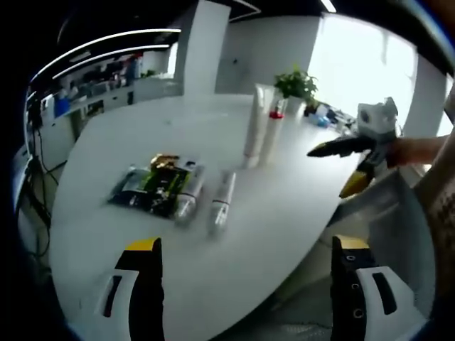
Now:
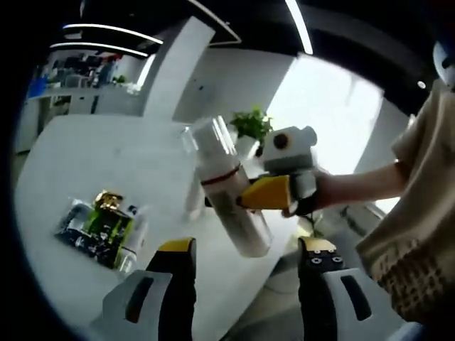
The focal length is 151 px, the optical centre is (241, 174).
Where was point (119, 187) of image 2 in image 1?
[173, 150]
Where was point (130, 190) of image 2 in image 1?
[185, 151]
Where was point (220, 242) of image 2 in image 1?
[280, 186]
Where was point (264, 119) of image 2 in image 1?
[306, 79]
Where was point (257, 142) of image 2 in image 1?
[303, 101]
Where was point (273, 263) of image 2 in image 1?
[331, 212]
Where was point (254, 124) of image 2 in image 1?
[297, 84]
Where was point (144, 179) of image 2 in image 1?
[198, 140]
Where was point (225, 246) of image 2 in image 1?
[284, 190]
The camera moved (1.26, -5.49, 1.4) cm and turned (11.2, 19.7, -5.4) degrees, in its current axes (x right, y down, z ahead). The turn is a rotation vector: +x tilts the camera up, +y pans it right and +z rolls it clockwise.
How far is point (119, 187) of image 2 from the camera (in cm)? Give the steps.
Match in image 1: (173, 150)
Lens distortion: too large to triangulate
Estimated depth ≈ 27.9 cm
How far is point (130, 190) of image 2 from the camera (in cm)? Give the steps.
Match in image 1: (185, 151)
Lens distortion: too large to triangulate
Estimated depth ≈ 29.4 cm
